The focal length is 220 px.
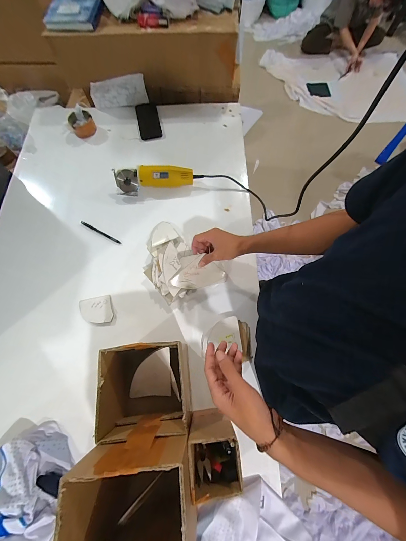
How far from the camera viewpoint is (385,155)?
1.628 metres

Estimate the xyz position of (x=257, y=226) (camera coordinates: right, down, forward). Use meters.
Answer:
(0.373, -0.300, 1.525)

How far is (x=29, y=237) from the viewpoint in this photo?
65.9 centimetres

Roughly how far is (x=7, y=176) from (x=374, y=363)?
41.58 inches

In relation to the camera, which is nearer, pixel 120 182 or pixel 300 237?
pixel 300 237

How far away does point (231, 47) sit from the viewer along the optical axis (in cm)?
76.9

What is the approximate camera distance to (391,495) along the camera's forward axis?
0.886ft

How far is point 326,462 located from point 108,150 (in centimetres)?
97.1

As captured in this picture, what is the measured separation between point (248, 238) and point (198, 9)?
2.791 ft

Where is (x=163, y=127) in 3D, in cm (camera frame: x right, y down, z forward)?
(-14.5, -52.4, 80.5)

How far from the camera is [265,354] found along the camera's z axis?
440 millimetres

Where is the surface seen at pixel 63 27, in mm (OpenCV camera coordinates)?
(-446, -776, 699)

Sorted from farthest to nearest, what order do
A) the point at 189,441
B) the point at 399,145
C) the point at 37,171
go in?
the point at 399,145 > the point at 37,171 > the point at 189,441

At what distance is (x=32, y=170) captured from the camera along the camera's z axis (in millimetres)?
772

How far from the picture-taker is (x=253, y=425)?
299 millimetres

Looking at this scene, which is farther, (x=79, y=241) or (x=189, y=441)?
(x=79, y=241)

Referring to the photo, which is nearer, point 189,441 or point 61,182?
point 189,441

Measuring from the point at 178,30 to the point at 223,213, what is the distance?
0.604 meters

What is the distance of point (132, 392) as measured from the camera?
48.9 cm

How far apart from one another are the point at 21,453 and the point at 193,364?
1.261ft

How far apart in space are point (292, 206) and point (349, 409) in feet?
7.111

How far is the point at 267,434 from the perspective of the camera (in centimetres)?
29.0

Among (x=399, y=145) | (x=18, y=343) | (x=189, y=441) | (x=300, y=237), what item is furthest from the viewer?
(x=399, y=145)
